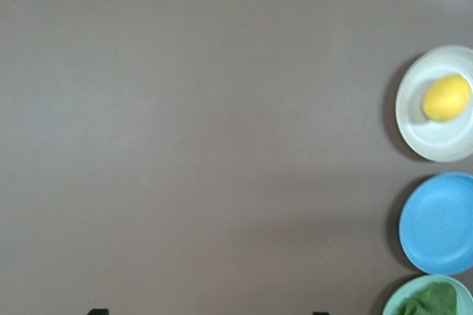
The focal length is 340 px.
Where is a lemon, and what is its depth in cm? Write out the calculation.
Position in the image: (446, 98)
Edges: (437, 80), (456, 117)
Size in pixels = √((456 − 437)² + (117 − 80)²) = 42 px
Physical size ≈ 6.9 cm
Distance = focal length × physical size ÷ size in pixels = 340 × 6.9 ÷ 42 = 55.9 cm
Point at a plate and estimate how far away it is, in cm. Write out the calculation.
Position in the image: (451, 140)
Edges: (448, 46), (448, 161)
Size in pixels = 161 − 46 = 115 px
Physical size ≈ 20.2 cm
Distance = focal length × physical size ÷ size in pixels = 340 × 20.2 ÷ 115 = 59.7 cm
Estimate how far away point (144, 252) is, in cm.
61.8
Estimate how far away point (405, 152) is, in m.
0.634
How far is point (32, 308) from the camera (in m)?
0.615
